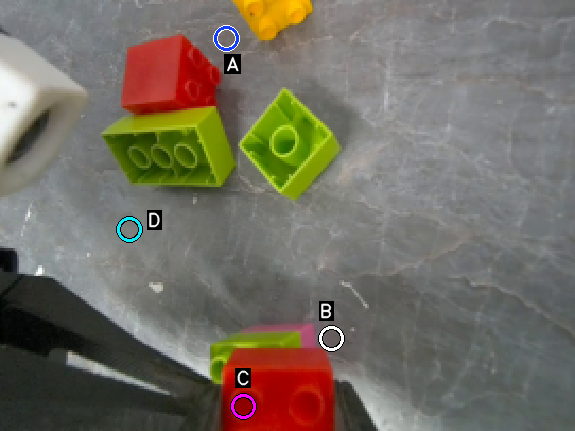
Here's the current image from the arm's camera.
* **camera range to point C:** 3 inches
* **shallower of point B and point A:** Point B
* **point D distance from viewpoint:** 8 inches
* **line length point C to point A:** 7 inches
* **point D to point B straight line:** 6 inches
